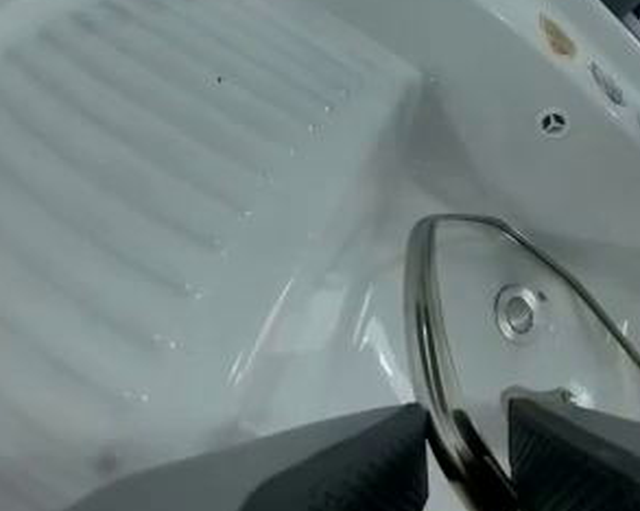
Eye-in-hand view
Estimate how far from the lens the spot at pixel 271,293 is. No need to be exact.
~5 inches.

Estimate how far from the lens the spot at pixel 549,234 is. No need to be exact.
~10 inches.

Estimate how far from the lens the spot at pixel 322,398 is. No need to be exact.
~8 inches.

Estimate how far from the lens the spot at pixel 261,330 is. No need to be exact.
~4 inches.

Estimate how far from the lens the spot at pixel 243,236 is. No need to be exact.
~5 inches.

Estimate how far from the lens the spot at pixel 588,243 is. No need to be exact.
~9 inches.

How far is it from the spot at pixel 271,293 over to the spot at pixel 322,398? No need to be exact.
~4 inches.

